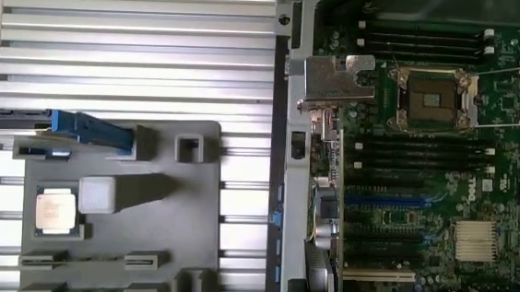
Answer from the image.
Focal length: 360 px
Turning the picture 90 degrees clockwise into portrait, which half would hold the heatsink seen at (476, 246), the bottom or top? Bottom.
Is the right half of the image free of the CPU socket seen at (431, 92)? No.
